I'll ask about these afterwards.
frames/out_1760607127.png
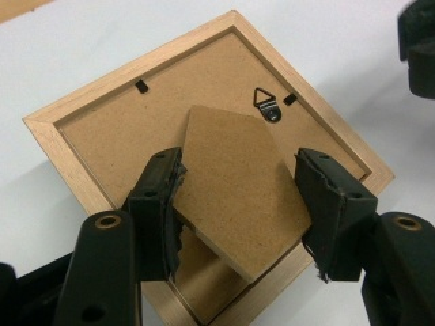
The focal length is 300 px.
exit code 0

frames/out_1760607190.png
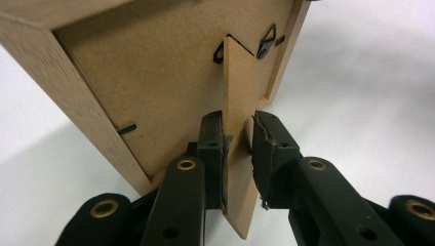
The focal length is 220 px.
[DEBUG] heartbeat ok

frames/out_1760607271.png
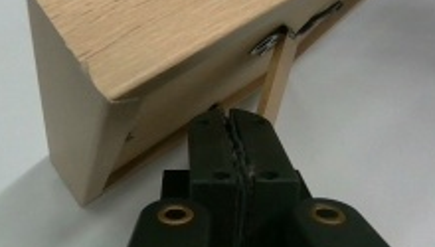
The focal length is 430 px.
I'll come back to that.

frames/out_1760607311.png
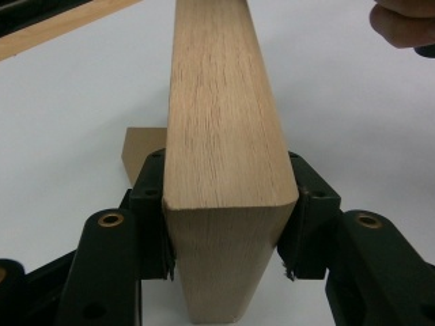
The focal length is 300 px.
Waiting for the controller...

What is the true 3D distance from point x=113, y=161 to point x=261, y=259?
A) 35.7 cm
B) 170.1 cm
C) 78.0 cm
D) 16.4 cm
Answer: D
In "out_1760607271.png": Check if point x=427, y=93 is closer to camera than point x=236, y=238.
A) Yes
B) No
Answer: B
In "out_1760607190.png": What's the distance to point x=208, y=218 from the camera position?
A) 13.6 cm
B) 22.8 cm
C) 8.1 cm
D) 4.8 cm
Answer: A
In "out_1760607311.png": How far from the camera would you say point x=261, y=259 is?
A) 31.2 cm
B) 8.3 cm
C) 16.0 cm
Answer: B
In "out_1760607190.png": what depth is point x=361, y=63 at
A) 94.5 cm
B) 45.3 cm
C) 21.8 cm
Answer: C
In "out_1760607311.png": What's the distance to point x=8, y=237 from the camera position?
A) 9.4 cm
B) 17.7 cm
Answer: B
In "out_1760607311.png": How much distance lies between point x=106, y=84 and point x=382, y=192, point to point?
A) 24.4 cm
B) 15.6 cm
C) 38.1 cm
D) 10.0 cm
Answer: A
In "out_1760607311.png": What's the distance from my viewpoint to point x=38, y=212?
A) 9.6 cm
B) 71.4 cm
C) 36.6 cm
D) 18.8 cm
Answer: D
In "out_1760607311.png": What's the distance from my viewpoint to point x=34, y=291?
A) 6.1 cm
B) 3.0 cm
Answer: A
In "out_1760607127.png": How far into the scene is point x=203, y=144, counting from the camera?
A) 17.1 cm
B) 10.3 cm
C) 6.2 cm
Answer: B
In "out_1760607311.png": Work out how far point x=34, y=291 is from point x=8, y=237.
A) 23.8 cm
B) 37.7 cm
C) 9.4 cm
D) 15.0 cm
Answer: D
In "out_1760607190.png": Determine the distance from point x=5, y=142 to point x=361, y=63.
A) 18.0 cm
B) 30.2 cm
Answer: B
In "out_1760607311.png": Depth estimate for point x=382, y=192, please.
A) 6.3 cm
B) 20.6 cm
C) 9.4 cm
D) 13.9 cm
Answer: B
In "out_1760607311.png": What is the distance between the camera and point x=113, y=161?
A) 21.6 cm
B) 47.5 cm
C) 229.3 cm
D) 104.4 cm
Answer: A
